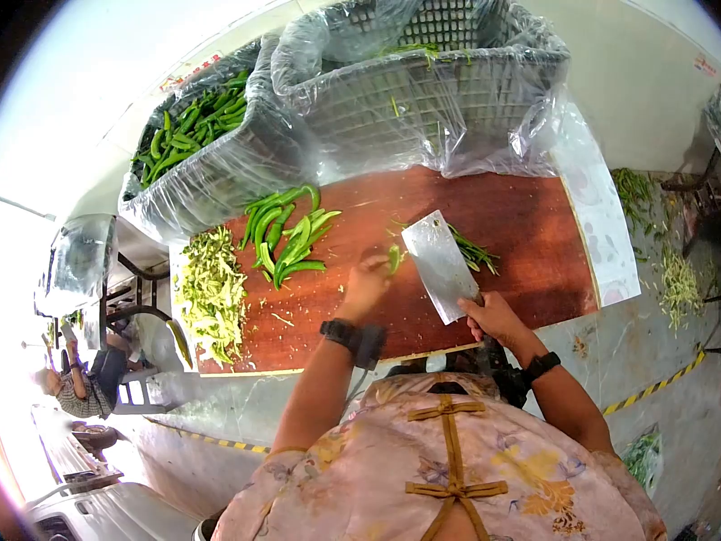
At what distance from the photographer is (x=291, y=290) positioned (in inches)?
23.05

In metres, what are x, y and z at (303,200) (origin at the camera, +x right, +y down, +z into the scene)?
(-0.135, -0.163, 0.627)

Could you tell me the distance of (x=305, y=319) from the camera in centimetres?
56.9

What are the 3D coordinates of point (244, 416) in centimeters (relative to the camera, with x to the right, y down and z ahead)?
(-68.5, 82.1, 133.4)

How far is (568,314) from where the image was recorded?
0.43 meters

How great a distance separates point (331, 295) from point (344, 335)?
16.8 cm

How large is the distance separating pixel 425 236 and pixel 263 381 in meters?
1.26

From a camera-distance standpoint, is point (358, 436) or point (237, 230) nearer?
point (358, 436)

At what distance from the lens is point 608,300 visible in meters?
0.41

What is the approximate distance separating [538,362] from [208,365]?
0.72 metres

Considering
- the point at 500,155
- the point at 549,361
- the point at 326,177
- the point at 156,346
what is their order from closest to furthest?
the point at 549,361 → the point at 500,155 → the point at 326,177 → the point at 156,346

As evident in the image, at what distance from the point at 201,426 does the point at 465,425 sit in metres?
1.78

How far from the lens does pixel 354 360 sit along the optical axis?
0.40 meters

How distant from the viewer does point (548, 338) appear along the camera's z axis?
101.5 cm

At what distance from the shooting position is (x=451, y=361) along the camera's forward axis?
111.3cm

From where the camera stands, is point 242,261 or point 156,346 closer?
point 242,261

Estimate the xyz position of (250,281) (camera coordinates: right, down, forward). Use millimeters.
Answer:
(-259, 24, 620)

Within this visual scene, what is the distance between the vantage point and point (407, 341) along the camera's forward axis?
0.51 m

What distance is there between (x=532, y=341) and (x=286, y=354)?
47.9 cm

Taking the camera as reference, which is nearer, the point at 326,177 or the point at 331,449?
the point at 331,449

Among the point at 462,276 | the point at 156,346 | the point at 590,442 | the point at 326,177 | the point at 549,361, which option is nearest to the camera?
the point at 590,442

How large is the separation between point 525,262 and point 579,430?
0.34 meters

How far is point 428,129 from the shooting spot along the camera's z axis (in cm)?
47.4
